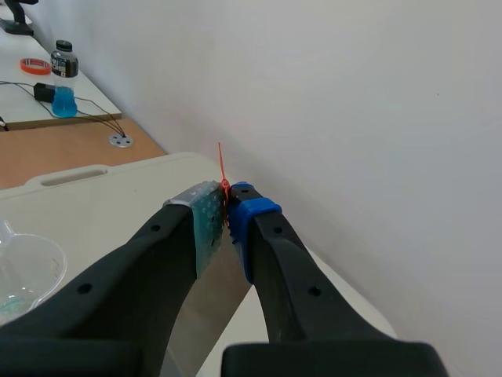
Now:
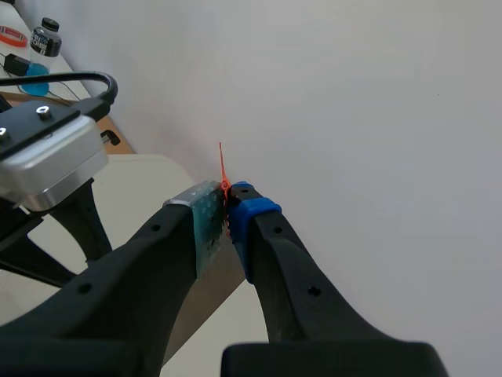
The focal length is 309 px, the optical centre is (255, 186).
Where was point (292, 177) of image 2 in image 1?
[328, 148]
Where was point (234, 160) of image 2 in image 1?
[264, 141]
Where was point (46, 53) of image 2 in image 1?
[67, 75]
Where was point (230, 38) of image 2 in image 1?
[235, 14]
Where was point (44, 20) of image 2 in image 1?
[57, 42]
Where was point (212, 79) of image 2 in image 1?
[226, 62]
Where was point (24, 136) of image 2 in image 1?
moved
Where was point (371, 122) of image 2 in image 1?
[405, 69]
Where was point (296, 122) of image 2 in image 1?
[321, 88]
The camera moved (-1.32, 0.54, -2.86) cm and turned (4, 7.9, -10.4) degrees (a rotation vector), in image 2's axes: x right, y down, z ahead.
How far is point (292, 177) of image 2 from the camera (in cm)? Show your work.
In image 1: (328, 148)
Lens distortion: small
With the camera's turn undone = (328, 148) rotated by (-4, -7.9, 10.4) degrees = (288, 180)
Disparity in x = 288 - 292 = -4 px, too small to triangulate
Depth by eye ~ 69.8 cm
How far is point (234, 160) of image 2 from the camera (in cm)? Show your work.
In image 1: (264, 141)
Lens distortion: small
With the camera's turn undone = (264, 141) rotated by (-4, -7.9, 10.4) degrees = (228, 161)
Disparity in x = 228 - 234 = -6 px, too small to triangulate
Depth by eye ~ 78.2 cm
